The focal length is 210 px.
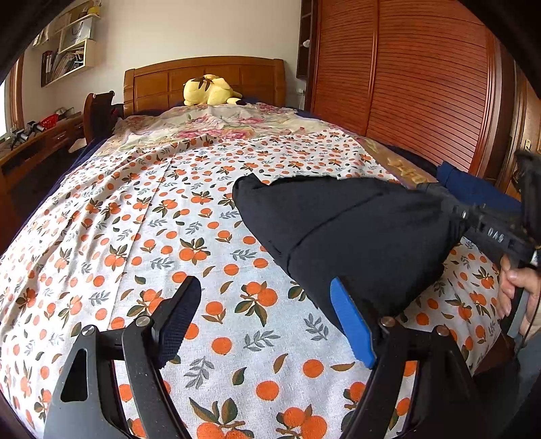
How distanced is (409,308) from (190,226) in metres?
0.366

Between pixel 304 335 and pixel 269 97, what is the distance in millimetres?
1845

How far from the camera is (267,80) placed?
1.493 m

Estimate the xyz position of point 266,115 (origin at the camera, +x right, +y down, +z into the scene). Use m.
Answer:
(0.000, -0.695, 1.171)

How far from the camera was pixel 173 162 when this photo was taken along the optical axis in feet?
1.868

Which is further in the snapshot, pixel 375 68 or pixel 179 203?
pixel 375 68

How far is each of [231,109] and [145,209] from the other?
1.123 m

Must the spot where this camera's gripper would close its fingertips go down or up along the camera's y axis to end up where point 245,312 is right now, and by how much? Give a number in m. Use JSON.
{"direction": "down", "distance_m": 0.062}

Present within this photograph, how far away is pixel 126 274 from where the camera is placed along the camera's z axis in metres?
0.248

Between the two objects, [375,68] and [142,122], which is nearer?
[375,68]

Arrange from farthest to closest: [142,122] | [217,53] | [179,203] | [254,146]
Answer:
[217,53] > [142,122] > [254,146] > [179,203]

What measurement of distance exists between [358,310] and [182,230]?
1.050ft

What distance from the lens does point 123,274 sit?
24.8 centimetres

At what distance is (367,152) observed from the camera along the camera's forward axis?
66.8 cm

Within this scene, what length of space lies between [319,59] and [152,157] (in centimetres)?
140.6

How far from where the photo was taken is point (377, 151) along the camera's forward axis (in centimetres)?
67.5

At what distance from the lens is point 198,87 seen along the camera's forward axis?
3.937 feet

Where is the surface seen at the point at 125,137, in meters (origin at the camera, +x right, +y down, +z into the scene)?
(-0.749, -0.475, 0.847)

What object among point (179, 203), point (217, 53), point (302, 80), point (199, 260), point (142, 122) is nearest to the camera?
point (199, 260)

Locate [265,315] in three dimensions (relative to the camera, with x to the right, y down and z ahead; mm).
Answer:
(-1, 99, 220)

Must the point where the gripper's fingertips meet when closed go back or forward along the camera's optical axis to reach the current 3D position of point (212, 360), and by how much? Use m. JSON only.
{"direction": "forward", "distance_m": 0.041}

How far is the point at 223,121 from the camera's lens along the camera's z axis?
39.91 inches

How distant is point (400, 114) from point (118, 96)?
206.6 centimetres

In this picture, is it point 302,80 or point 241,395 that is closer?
point 241,395

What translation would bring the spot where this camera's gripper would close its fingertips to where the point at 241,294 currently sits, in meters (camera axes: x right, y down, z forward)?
(-0.030, 0.046, 0.112)

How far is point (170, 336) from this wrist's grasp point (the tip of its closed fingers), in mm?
73

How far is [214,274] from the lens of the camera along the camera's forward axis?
267 mm
